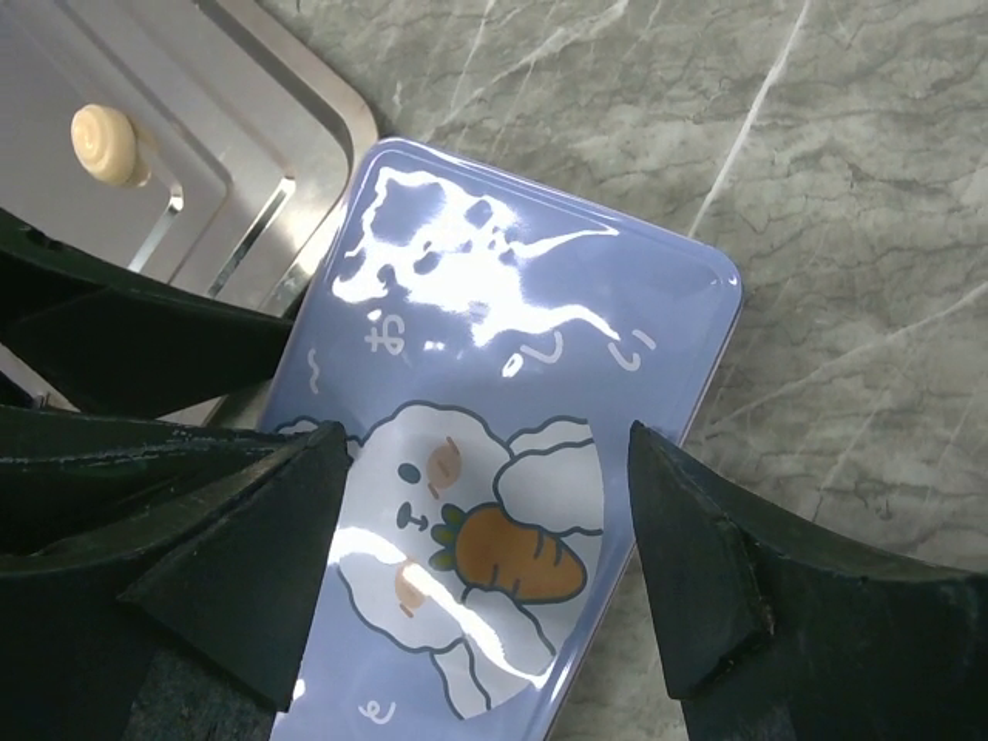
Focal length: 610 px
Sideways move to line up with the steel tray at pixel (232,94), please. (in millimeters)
Left by 118 millimeters.

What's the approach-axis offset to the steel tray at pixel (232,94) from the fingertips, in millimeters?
About 181 millimeters.

